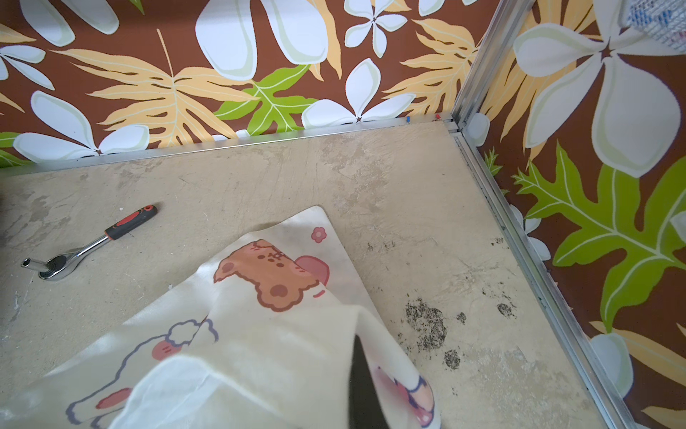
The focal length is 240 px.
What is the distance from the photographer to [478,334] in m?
0.301

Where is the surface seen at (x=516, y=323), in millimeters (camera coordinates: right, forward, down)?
(224, 307, 130)

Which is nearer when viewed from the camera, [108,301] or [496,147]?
[108,301]

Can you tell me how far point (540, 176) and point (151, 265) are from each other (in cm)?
59.4

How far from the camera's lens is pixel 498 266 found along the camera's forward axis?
34.2 centimetres

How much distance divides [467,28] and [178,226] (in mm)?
546

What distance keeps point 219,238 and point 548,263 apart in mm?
518

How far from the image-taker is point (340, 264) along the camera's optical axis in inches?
13.39

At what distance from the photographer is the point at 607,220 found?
29.4cm

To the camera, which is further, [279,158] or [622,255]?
[279,158]

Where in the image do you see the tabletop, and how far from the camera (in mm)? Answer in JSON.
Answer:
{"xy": [390, 177], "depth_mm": 414}

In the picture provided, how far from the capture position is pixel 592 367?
0.317 m

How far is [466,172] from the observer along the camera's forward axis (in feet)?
1.386

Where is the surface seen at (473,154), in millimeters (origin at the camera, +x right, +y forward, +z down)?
(277, 504, -116)

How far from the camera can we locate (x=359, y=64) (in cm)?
40.9

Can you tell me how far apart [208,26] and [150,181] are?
9.72 inches

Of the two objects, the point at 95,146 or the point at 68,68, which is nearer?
the point at 68,68

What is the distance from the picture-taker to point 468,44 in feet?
1.362
